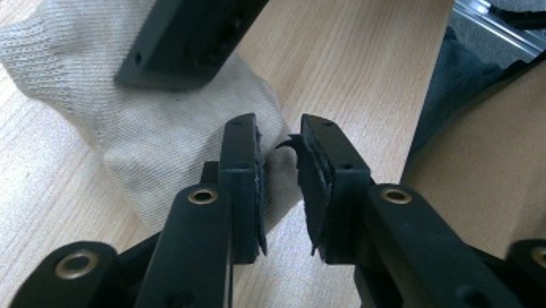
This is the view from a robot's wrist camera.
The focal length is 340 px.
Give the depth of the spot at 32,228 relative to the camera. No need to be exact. The spot at 32,228 sits about 11 cm away.
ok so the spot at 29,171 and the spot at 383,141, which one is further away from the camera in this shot The spot at 383,141 is further away.
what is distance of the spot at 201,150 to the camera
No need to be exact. 9 cm from the camera.
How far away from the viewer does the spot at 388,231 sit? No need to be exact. It's roughly 6 cm from the lens.
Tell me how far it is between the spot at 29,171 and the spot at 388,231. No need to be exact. Estimated: 11 cm.
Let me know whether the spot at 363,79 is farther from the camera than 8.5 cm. Yes
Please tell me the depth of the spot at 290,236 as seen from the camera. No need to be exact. That's 13 cm.
